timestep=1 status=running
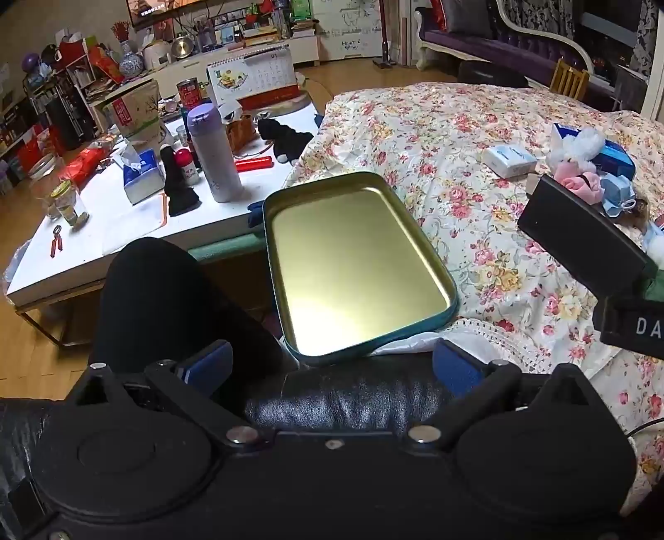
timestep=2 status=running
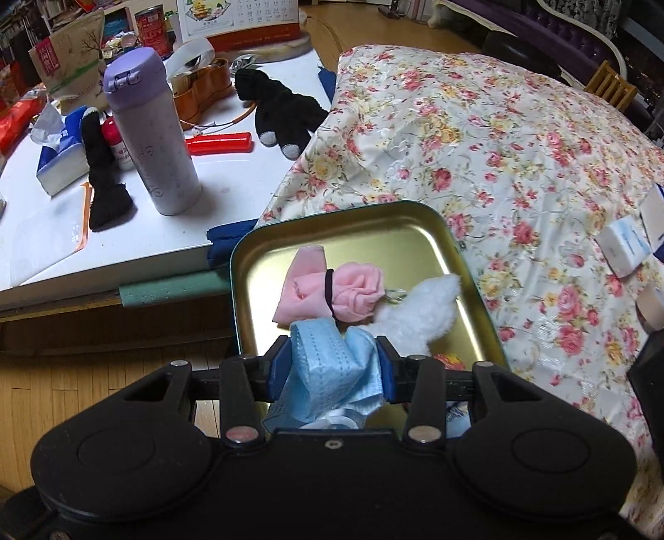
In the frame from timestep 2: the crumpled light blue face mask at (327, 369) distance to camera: 11.8 centimetres
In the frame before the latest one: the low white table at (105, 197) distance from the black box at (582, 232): 94.9 centimetres
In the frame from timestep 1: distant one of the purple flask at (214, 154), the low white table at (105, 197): the low white table
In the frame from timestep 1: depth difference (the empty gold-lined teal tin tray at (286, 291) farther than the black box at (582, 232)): 13.4 centimetres
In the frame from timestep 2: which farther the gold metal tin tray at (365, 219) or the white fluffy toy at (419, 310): the gold metal tin tray
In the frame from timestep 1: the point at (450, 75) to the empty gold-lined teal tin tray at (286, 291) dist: 232.7 centimetres
